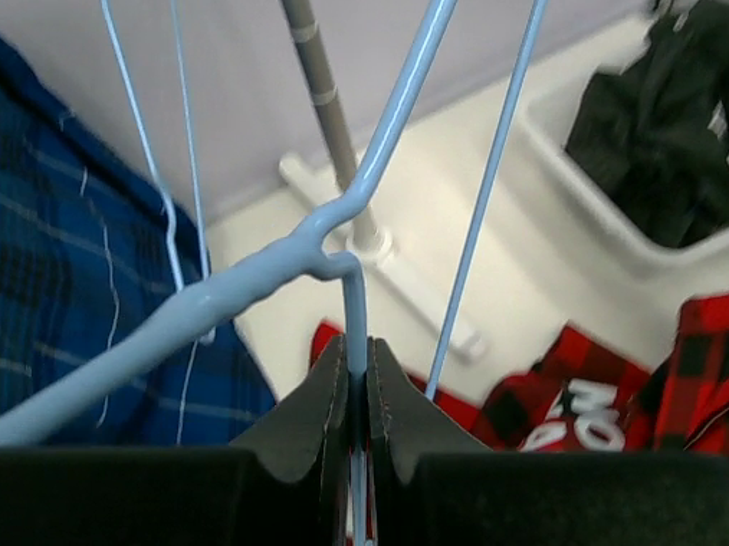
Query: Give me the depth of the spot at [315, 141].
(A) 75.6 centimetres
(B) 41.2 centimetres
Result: (A) 75.6 centimetres
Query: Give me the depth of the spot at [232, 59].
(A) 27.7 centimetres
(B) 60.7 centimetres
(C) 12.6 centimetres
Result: (B) 60.7 centimetres
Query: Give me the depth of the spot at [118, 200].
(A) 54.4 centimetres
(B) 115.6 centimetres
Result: (A) 54.4 centimetres
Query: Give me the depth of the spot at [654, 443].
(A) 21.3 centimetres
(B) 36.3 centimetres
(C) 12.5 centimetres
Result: (B) 36.3 centimetres
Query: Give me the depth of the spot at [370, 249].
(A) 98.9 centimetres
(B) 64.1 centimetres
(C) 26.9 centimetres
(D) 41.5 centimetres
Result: (B) 64.1 centimetres
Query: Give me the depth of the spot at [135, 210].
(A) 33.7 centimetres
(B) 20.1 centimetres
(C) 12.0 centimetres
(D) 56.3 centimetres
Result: (D) 56.3 centimetres
